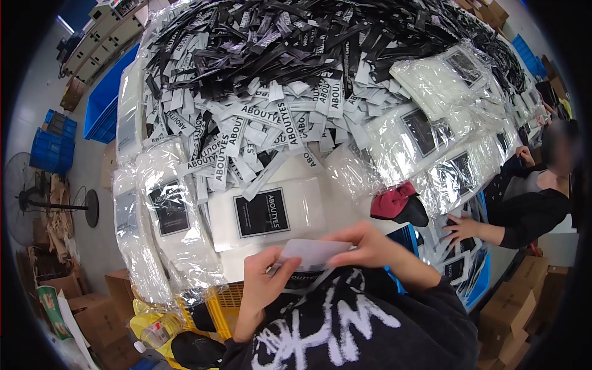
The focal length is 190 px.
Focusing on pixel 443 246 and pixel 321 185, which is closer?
pixel 321 185

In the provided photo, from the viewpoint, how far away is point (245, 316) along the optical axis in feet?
0.83

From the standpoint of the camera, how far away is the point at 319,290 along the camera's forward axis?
0.30 meters

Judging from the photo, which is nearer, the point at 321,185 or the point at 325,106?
the point at 325,106

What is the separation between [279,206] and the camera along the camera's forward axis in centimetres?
36.9

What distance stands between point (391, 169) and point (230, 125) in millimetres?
296

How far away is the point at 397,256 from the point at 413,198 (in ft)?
0.52

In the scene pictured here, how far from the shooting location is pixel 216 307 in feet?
1.38

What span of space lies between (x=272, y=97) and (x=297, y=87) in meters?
0.05

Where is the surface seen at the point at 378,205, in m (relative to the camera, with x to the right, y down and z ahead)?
(0.166, 0.041, 0.355)

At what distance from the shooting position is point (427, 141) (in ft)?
0.93

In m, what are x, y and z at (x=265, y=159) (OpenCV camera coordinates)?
(-0.062, -0.053, 0.378)

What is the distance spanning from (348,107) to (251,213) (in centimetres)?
27.5

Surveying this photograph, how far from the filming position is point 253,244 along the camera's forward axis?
0.36 m

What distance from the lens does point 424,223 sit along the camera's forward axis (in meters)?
0.32

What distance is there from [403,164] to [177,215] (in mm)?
440

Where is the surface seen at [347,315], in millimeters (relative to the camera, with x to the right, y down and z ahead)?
(75, 189, 221)

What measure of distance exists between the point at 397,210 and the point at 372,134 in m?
0.15

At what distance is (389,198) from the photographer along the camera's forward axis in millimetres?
329

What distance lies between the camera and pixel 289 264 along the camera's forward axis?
0.24 m

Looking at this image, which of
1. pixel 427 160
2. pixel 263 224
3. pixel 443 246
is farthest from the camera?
pixel 443 246

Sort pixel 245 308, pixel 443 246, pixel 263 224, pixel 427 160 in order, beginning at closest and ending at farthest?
pixel 245 308 < pixel 427 160 < pixel 263 224 < pixel 443 246

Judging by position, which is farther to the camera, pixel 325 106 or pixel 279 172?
pixel 279 172
